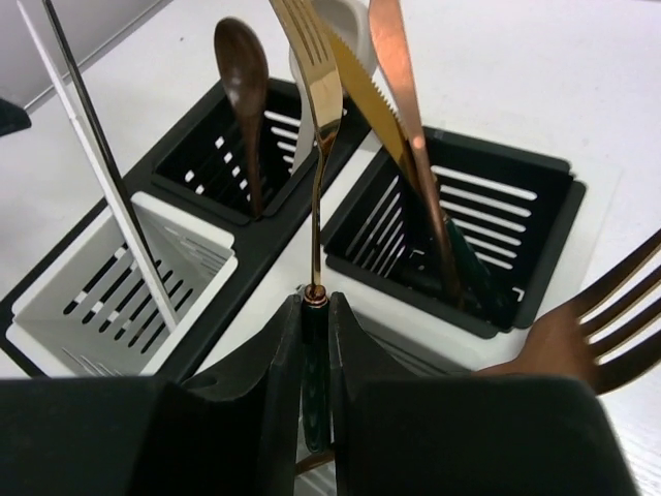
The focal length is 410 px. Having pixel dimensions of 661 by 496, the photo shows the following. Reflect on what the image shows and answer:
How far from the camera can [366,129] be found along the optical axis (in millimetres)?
196

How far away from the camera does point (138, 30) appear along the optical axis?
571 millimetres

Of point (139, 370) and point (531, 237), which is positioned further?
point (139, 370)

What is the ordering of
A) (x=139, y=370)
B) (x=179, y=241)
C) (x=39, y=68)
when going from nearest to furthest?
(x=179, y=241)
(x=139, y=370)
(x=39, y=68)

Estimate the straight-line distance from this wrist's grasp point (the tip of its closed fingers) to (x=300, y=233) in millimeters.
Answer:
36

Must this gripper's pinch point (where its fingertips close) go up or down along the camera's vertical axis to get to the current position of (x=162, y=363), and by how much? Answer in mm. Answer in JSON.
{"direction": "down", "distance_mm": 22}

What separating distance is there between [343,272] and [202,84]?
0.403 m

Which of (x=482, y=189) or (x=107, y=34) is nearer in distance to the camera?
(x=482, y=189)

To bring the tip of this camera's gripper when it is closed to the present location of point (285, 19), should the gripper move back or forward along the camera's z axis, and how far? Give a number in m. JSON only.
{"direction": "back", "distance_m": 0.030}

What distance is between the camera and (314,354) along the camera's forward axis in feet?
0.458

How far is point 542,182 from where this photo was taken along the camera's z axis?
0.171 meters

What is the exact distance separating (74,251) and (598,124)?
0.384 metres

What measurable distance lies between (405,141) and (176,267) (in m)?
0.154

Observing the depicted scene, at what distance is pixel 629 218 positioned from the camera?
0.285 m

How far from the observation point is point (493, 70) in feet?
1.279

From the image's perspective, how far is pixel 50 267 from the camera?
189 millimetres

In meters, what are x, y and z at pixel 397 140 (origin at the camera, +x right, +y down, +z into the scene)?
(0.029, -0.050, 0.185)

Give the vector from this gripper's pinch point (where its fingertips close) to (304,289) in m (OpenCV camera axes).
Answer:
(-0.006, -0.004, 0.007)

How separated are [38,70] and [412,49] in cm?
56.4

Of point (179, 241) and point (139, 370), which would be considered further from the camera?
point (139, 370)

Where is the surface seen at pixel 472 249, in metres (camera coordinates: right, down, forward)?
(0.072, -0.001, 0.210)

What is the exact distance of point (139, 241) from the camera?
20.0 cm

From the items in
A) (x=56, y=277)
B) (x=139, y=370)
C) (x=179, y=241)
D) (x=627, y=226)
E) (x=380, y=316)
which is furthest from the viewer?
(x=627, y=226)

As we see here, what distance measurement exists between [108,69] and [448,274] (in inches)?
21.27

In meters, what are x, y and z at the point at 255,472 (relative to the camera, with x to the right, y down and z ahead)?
(-0.012, 0.036, 0.065)

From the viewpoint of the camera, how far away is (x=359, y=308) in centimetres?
14.7

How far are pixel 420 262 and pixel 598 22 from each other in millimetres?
336
